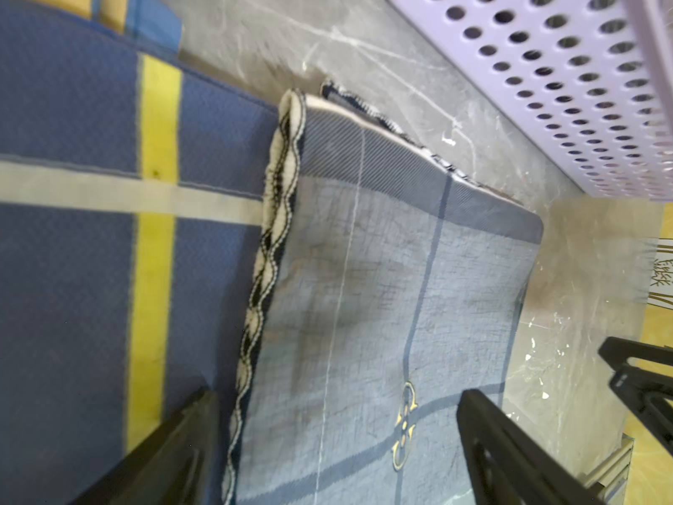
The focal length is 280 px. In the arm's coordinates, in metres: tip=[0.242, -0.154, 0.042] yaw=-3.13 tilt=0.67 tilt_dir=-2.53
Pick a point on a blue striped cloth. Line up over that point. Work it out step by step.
Blue striped cloth: pixel (38, 284)
Where the gripper would land: (312, 382)
Offset right in the picture ≈ -0.072 m
Offset up in the picture ≈ 0.044 m
Picture right, in the arm's axes = (cos(yaw), sin(yaw)) = (cos(-3.13), sin(-3.13)) = (-1.000, -0.012)
Picture up, in the arm's axes = (-sin(yaw), cos(yaw)) = (0.012, -1.000)
Move = offset right * picture right + offset up * picture up = -0.072 * (-1.000, -0.012) + 0.044 * (0.012, -1.000) = (0.073, -0.043) m
New position = tip + move = (0.242, -0.154) + (0.073, -0.043) = (0.315, -0.197) m
Distance to move = sqrt(0.073^2 + (-0.043)^2) = 0.085 m
Lined up before the move (within 0.02 m)? 0.085 >= 0.02, so no
